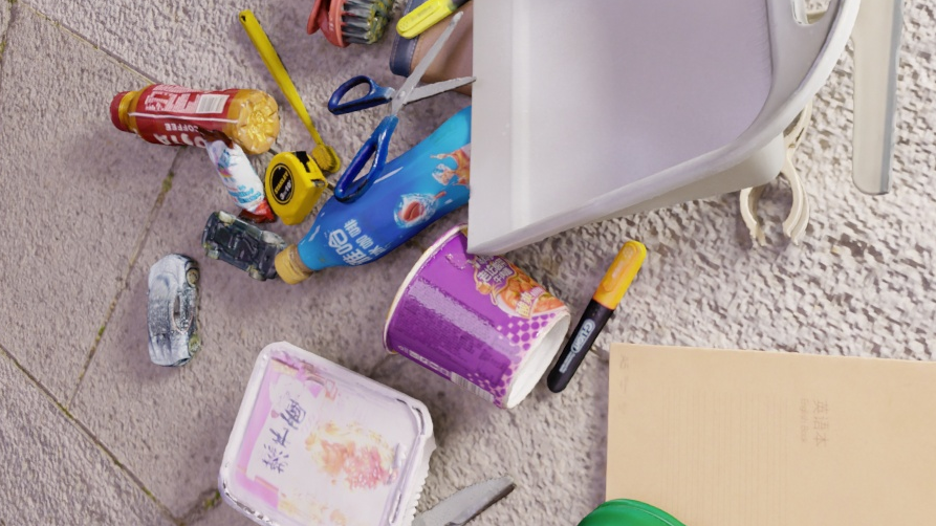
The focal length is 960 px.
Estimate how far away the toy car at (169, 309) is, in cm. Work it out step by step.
Edges: (172, 253), (174, 366)
Actual size across the view: about 10.4 cm
Size in pixels = sqrt((174 - 172)^2 + (366 - 253)^2) = 113 px
Distance = focal length * actual size / size in pixels = 960 * 10.4 / 113 = 88.4 cm
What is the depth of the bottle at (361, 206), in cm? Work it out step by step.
Edges: (274, 260), (470, 135)
Actual size across the view: about 18.2 cm
Size in pixels = sqrt((470 - 274)^2 + (260 - 135)^2) = 232 px
Distance = focal length * actual size / size in pixels = 960 * 18.2 / 232 = 75.3 cm
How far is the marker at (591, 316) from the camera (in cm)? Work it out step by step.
Edges: (640, 242), (550, 391)
Actual size across the view: about 12.3 cm
Size in pixels = sqrt((640 - 550)^2 + (391 - 242)^2) = 174 px
Distance = focal length * actual size / size in pixels = 960 * 12.3 / 174 = 67.9 cm
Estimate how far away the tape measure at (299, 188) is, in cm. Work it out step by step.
Edges: (296, 151), (295, 224)
Actual size across the view: about 6.3 cm
Size in pixels = sqrt((296 - 295)^2 + (224 - 151)^2) = 73 px
Distance = focal length * actual size / size in pixels = 960 * 6.3 / 73 = 82.8 cm
